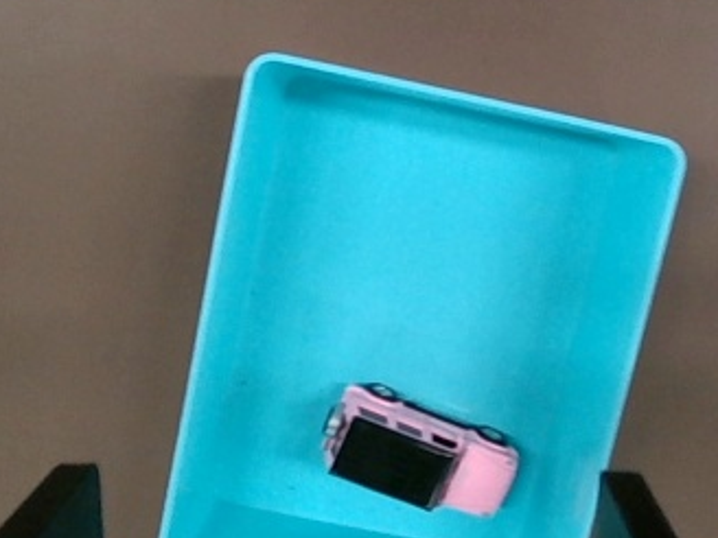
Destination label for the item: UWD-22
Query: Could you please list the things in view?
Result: A pink and black toy vehicle, a light blue bin, and dark gripper fingertips.
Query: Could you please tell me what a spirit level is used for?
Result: A spirit level is used to check whether a surface is perfectly horizontal or vertical.
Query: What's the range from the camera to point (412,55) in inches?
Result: 19.3 inches
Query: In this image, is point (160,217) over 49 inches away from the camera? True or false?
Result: False
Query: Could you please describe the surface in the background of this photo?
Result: It is a plain, smooth-looking brown surface.
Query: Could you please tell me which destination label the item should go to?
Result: The item should go to the destination labelled UWD-22.
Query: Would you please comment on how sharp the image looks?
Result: The image is a little soft and low in detail, but the main shapes are still clear.
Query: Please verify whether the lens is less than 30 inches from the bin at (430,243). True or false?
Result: True
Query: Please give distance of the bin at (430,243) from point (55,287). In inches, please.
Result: 9.1 inches
